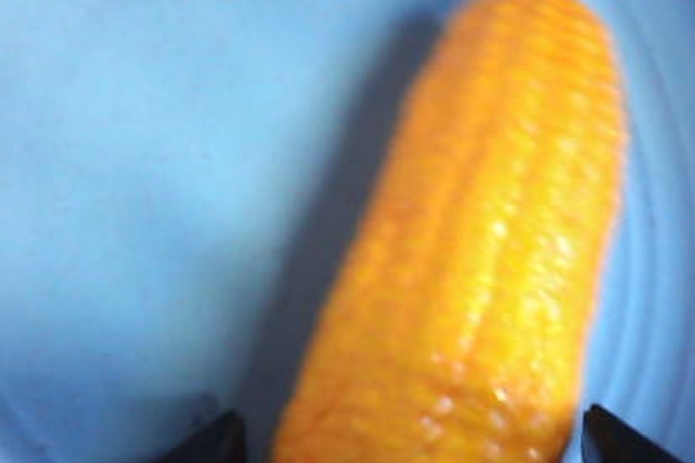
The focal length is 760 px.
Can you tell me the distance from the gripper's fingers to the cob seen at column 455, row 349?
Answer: 1.6 centimetres
